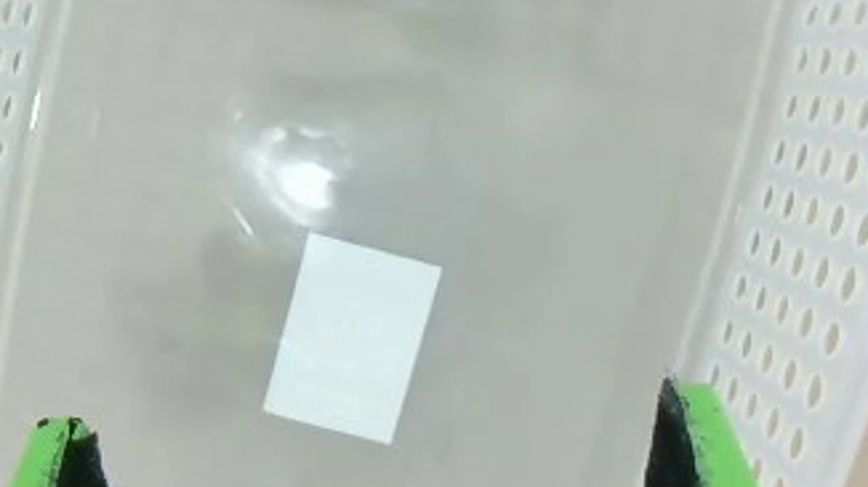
Does the width of the small white label exceed 7 cm? (Y/N)
=> N.
Depth estimate for the small white label, please. Answer in centimeters.
=> 25.4
I need the length of the small white label. Answer in centimeters.
=> 5.1
